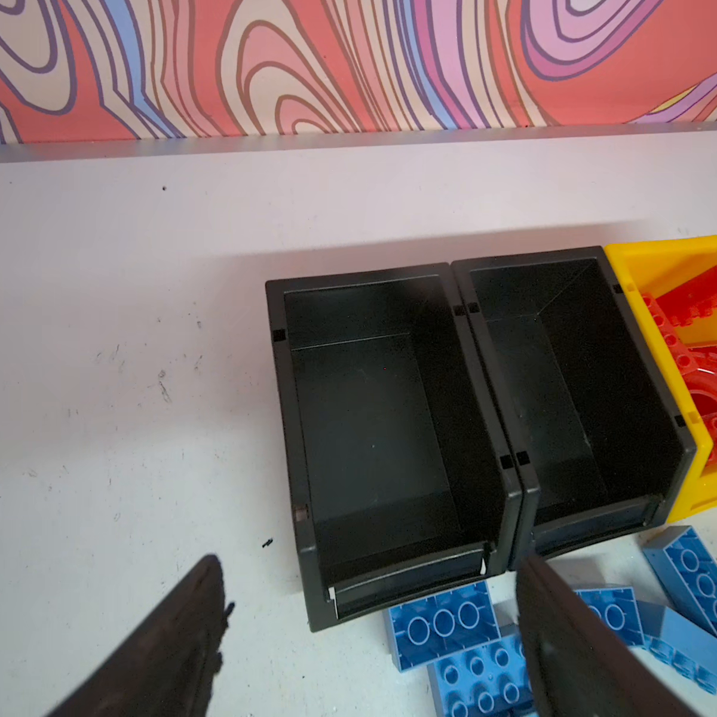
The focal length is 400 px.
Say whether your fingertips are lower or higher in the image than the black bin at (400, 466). In the image, the fingertips appear lower than the black bin at (400, 466).
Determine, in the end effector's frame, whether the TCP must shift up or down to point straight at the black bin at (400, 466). For pointing at the black bin at (400, 466), the required vertical shift in the gripper frame is down.
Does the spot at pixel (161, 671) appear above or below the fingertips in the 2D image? The spot at pixel (161, 671) appears below the fingertips in the 2D image.
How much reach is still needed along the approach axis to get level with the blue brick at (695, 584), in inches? About 4.4 in.
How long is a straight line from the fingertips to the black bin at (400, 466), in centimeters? It's 19.6 cm.
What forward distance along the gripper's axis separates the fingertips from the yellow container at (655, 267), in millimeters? 251 mm or so.
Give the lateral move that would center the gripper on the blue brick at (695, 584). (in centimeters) Looks like 22.2 cm to the right.
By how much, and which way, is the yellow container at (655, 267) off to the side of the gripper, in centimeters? For the yellow container at (655, 267): 23.2 cm to the right.
